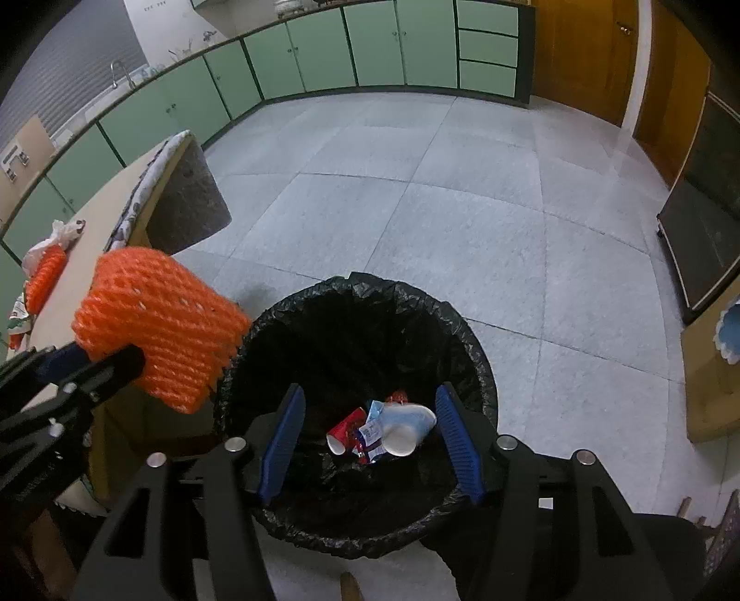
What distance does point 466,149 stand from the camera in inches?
41.05

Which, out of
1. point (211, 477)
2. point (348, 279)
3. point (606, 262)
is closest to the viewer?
point (211, 477)

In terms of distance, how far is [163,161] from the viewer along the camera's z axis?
0.941 ft

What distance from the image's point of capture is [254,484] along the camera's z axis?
0.064 m

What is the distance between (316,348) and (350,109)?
1.699m

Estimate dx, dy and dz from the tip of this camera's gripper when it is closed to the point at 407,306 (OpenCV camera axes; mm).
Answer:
(46, -47, 222)

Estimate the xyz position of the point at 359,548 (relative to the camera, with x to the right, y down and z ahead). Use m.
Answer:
(-0.011, 0.237, 0.217)

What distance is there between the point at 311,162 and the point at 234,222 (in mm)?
443

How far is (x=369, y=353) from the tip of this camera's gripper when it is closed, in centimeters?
31.5

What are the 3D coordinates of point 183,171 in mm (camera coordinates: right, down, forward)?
(-381, -293, 435)

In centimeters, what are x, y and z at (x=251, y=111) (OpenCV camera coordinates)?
(-102.5, -176.1, 182.9)

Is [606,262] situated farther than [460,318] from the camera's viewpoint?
Yes

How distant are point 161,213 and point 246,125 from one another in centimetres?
179.8

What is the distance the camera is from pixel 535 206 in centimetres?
82.2

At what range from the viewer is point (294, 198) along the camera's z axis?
100.3cm

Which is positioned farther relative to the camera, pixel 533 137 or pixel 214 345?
pixel 533 137

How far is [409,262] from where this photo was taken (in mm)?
767

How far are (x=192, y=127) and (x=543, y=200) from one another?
218.4 centimetres

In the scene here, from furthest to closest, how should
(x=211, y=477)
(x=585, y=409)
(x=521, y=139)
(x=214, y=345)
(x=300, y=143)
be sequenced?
(x=300, y=143) → (x=521, y=139) → (x=585, y=409) → (x=214, y=345) → (x=211, y=477)

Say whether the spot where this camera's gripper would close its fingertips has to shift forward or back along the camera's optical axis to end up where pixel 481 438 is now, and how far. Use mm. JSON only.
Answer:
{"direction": "back", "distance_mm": 48}

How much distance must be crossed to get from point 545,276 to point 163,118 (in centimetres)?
224.5

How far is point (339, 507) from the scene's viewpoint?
0.999 ft

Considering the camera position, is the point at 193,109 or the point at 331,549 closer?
the point at 331,549

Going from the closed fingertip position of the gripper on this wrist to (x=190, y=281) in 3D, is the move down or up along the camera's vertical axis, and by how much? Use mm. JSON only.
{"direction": "up", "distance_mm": 54}

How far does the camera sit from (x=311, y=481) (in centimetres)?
35.0

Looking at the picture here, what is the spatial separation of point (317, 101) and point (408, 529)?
2371mm

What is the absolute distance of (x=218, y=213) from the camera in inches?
22.16
